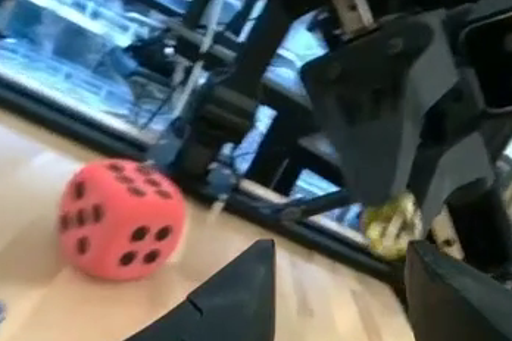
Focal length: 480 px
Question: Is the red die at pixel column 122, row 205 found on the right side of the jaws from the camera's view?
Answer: No.

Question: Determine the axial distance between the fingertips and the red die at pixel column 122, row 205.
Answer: 24.3 cm.

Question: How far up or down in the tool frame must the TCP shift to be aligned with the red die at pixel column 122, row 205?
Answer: Down by 9.0 cm.

